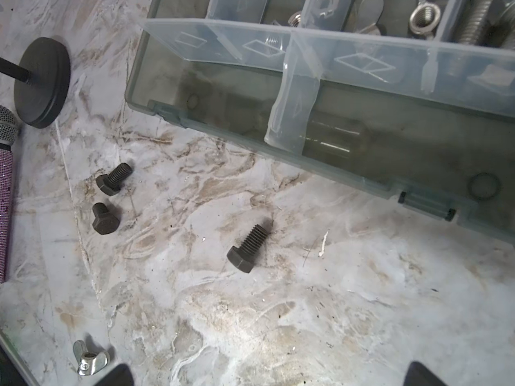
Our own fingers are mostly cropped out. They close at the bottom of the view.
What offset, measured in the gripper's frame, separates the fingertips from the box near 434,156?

10.3 cm right; 4.5 cm up; 11.0 cm forward

